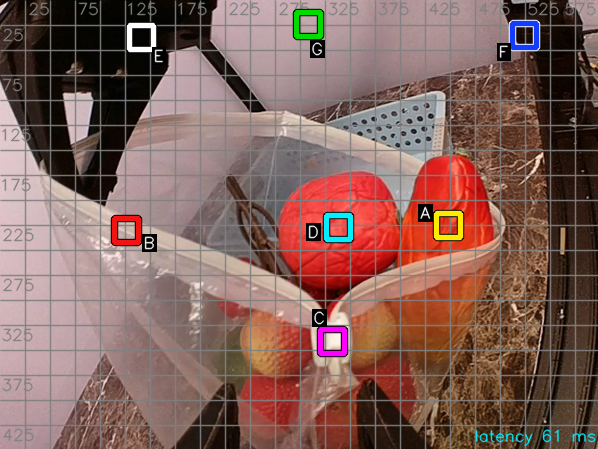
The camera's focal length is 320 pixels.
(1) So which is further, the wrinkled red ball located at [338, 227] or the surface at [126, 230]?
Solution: The wrinkled red ball located at [338, 227]
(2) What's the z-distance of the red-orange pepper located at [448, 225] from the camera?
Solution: 4.7 inches
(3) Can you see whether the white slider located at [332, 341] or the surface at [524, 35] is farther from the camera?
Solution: The surface at [524, 35]
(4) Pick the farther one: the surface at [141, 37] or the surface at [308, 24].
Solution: The surface at [308, 24]
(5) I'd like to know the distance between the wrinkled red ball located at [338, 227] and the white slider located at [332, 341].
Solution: 2.8 inches
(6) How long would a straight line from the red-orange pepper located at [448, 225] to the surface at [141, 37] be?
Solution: 5.7 inches
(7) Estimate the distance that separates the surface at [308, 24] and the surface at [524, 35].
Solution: 20.1 inches
